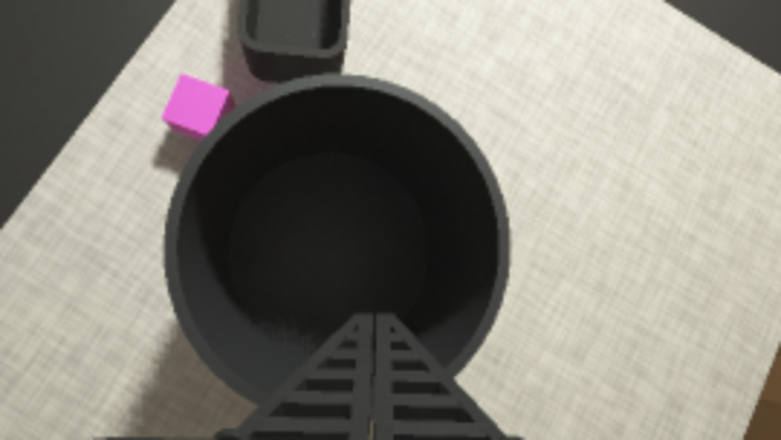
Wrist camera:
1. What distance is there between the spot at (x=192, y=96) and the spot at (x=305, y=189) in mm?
74 mm
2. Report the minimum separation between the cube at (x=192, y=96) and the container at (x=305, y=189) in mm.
26 mm
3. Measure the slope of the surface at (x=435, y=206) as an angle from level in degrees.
89 deg
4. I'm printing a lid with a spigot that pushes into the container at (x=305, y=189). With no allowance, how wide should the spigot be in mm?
108 mm
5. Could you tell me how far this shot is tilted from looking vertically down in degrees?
10 deg
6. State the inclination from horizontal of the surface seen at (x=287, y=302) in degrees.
0 deg
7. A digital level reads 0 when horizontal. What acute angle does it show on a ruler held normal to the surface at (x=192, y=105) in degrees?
90 deg
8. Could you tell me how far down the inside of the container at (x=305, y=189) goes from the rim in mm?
109 mm
